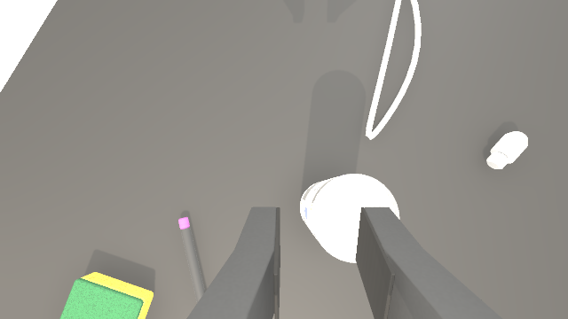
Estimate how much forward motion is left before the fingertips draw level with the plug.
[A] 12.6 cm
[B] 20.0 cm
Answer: B
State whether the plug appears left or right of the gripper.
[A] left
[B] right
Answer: B
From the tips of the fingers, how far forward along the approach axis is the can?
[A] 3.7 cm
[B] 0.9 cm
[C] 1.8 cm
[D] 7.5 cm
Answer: D
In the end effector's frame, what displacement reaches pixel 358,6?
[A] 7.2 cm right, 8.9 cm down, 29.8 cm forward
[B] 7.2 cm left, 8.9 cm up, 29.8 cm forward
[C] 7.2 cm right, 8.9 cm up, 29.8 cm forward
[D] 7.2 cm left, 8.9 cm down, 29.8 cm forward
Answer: C
